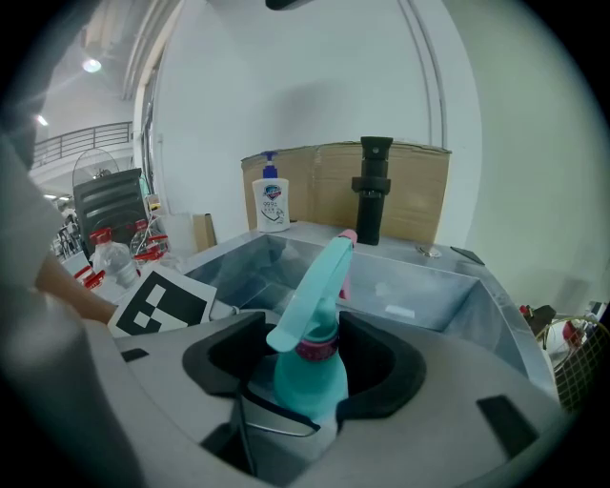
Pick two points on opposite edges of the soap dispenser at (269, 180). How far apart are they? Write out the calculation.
Real span ≈ 17.3 cm
Endpoints: (269, 151), (271, 231)
Span in pixels = √((271 − 269)² + (231 − 151)²) = 80 px
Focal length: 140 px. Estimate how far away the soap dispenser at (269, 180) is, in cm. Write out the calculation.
Depth = focal length × real span ÷ span in pixels = 140 × 17.3 ÷ 80 = 30.3 cm
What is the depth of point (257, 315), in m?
0.08
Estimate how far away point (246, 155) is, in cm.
47.2
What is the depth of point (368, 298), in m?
0.25
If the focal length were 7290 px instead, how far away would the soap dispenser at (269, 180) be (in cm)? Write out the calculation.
Depth = focal length × real span ÷ span in pixels = 7290 × 17.3 ÷ 80 = 1576.5 cm
